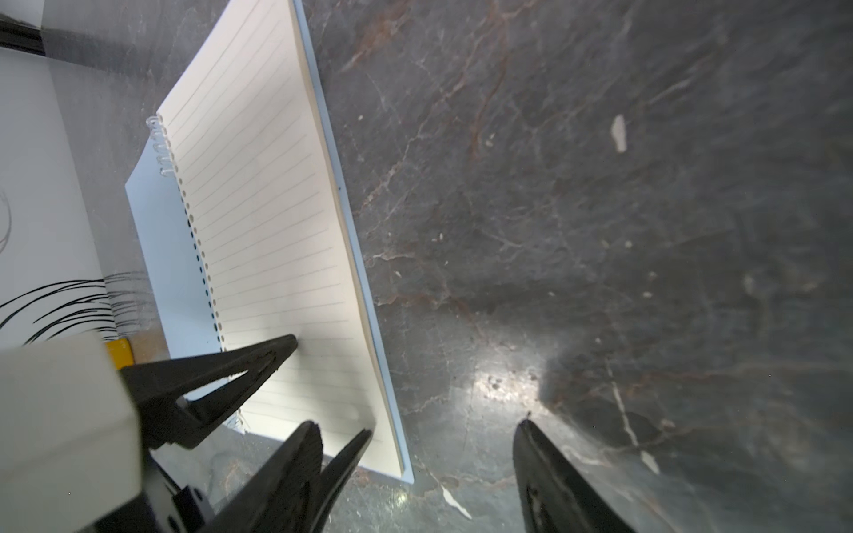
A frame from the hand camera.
Prompt: Please give the three-axis offset from the jaws to the blue notebook located at (238, 189).
a. right 4.8 inches, down 1.6 inches, forward 5.4 inches
b. left 4.8 inches, up 1.6 inches, forward 5.4 inches
c. right 4.8 inches, up 1.6 inches, forward 5.4 inches
d. left 4.8 inches, down 1.6 inches, forward 5.4 inches
Response: b

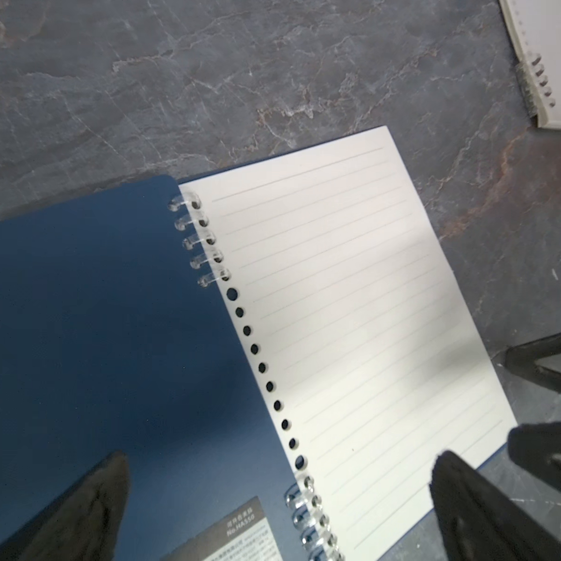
Prompt: Please give the three-axis offset from the jaws to the dark navy notebook located at (39, 343).
a. right 4.0 inches, up 0.3 inches, forward 1.7 inches
b. left 4.0 inches, up 0.3 inches, forward 1.7 inches
Response: b

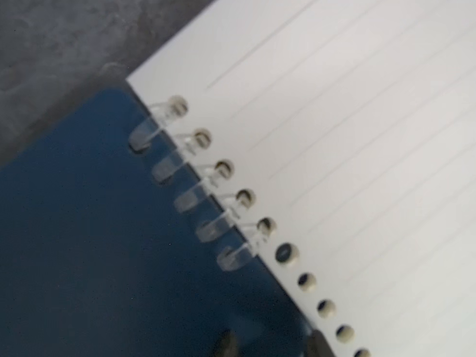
Prompt: Please give the three-axis offset from the jaws to the lined page located at (457, 82).
a. left 2.1 inches, up 2.5 inches, forward 1.2 inches
b. right 2.1 inches, down 2.5 inches, forward 1.2 inches
c. left 2.1 inches, down 2.5 inches, forward 1.2 inches
d. right 2.1 inches, up 2.5 inches, forward 1.2 inches
Response: d

